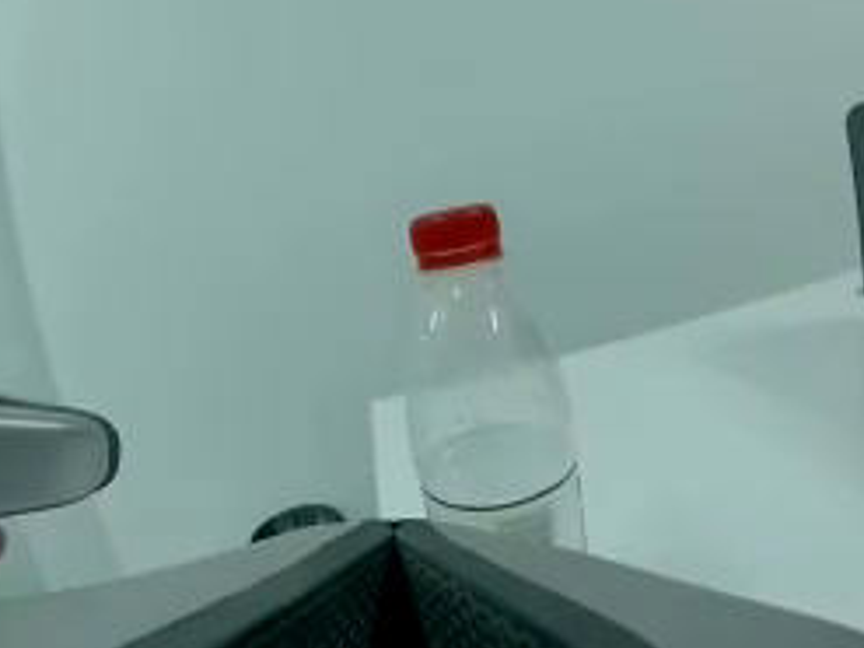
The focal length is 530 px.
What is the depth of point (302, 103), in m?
1.263
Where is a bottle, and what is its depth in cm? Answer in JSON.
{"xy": [487, 387], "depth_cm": 17.5}
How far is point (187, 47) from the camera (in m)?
1.222
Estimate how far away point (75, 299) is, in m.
1.228
